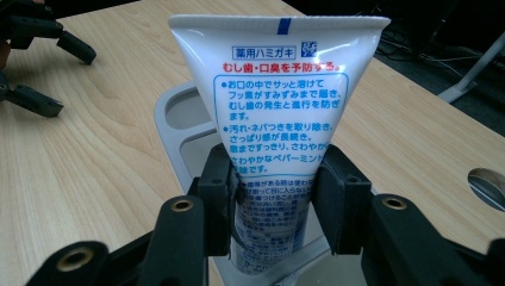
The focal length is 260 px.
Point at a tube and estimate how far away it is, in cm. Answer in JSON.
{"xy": [278, 67], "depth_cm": 7.5}
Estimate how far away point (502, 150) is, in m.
0.291
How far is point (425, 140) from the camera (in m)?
0.294
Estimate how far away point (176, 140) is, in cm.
12.7
